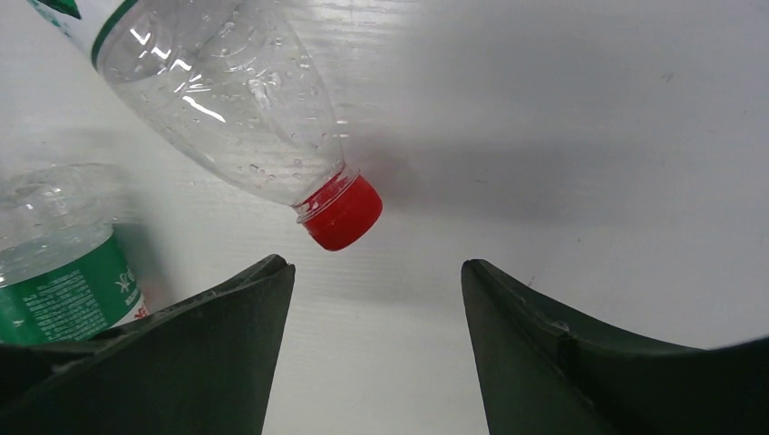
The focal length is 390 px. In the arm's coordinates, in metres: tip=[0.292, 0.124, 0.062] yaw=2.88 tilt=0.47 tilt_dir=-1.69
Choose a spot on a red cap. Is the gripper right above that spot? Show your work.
Red cap: at (348, 217)
Where the gripper would land: (384, 211)
Gap right in the picture ≈ -0.011 m
Gap up in the picture ≈ 0.015 m
Picture right, in the arm's axes = (cos(yaw), sin(yaw)) = (cos(2.88), sin(2.88)) = (-0.966, 0.259)
Picture up, in the arm's axes = (-sin(yaw), cos(yaw)) = (-0.259, -0.966)
Move = gap right · picture right + gap up · picture up = -0.011 · (-0.966, 0.259) + 0.015 · (-0.259, -0.966) = (0.007, -0.017) m
New position = tip + move = (0.292, 0.124) + (0.007, -0.017) = (0.299, 0.107) m
Distance to move = √(0.007² + (-0.017)²) = 0.018 m
Lined up (within 0.02 m)? 0.018 < 0.02, so yes
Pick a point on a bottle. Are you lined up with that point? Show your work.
Bottle: at (255, 118)
Where the gripper would land: (384, 211)
Gap right in the picture ≈ -0.049 m
Gap up in the picture ≈ 0.050 m
Picture right, in the arm's axes = (cos(yaw), sin(yaw)) = (cos(2.88), sin(2.88)) = (-0.966, 0.259)
Picture up, in the arm's axes = (-sin(yaw), cos(yaw)) = (-0.259, -0.966)
Move = gap right · picture right + gap up · picture up = -0.049 · (-0.966, 0.259) + 0.050 · (-0.259, -0.966) = (0.034, -0.061) m
New position = tip + move = (0.292, 0.124) + (0.034, -0.061) = (0.326, 0.063) m
Distance to move = √(0.034² + (-0.061)²) = 0.070 m
Lined up (within 0.02 m)? 0.070 ≥ 0.02, so no
